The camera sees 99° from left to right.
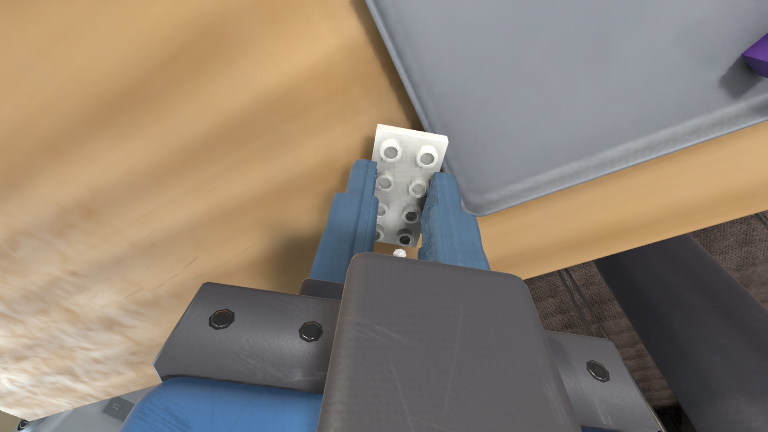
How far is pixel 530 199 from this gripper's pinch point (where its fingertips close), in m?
0.077

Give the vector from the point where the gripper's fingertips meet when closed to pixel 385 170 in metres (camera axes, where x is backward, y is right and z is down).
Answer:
(0.005, -0.007, -0.009)

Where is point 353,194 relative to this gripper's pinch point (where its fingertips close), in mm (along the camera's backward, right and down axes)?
(34, -19, 4)

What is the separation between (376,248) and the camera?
233 mm

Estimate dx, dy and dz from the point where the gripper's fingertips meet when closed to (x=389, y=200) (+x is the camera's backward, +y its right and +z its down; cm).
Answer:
(-0.5, -0.5, 0.4)

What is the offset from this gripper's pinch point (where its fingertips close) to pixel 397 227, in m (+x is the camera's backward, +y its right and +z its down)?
(-0.016, -0.001, 0.018)

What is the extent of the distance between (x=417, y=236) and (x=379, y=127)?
0.206 ft

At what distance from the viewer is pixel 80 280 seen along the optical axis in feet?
0.898

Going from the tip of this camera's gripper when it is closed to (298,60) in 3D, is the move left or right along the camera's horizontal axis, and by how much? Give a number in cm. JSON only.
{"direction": "left", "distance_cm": 4.9}

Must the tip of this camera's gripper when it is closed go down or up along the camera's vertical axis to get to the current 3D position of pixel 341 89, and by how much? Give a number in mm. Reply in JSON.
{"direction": "up", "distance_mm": 52}

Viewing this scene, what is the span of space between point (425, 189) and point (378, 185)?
0.022m

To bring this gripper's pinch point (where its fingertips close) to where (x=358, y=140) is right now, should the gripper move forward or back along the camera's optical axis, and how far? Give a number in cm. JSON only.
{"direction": "forward", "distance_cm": 2.6}

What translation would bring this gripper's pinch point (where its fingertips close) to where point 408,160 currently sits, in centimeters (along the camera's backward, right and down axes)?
(0.8, 0.3, -1.3)

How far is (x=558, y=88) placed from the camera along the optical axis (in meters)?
0.157

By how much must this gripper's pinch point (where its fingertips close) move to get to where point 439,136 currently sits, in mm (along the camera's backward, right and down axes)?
(12, 17, -23)

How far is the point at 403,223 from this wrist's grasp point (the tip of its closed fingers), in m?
0.021

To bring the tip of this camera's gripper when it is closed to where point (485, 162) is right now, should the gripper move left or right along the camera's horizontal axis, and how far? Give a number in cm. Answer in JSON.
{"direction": "right", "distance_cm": 4.8}

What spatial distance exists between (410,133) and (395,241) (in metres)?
0.062

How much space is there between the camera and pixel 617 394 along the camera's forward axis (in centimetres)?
6.7

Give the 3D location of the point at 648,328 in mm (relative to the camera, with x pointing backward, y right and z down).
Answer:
(-498, 399, 170)
